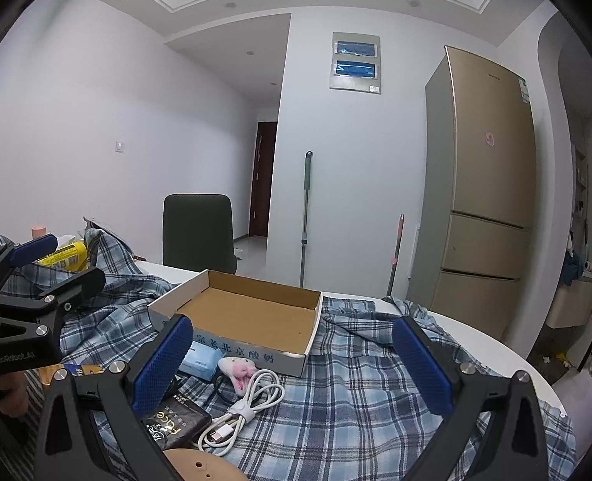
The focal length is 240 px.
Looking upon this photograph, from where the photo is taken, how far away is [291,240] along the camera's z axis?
1.524 metres

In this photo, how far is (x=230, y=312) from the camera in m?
0.390

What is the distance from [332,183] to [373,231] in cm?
38.3

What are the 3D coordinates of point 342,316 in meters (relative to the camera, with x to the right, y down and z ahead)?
(0.085, 0.137, 0.408)

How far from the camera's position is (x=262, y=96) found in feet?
11.123

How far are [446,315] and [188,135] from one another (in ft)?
9.267

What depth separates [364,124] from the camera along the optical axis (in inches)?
50.99

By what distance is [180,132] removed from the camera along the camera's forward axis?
7.080 feet

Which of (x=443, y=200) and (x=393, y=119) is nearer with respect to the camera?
(x=443, y=200)

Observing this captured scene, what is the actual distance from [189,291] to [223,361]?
20.5 cm

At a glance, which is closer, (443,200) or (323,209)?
(443,200)

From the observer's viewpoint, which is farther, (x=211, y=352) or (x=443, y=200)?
(x=443, y=200)

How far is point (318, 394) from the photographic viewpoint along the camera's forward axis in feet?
0.766

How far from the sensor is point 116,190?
1511 millimetres

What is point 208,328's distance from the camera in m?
0.336

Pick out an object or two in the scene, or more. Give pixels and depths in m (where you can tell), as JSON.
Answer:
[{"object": "plaid blanket", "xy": [350, 399], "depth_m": 0.223}, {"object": "coiled white cable", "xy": [245, 411]}, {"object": "black sachet", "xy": [175, 418], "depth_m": 0.146}]

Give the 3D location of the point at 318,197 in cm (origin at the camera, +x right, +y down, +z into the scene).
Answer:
(13.8, -26.3, 144.2)

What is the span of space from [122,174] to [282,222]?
1.429 m
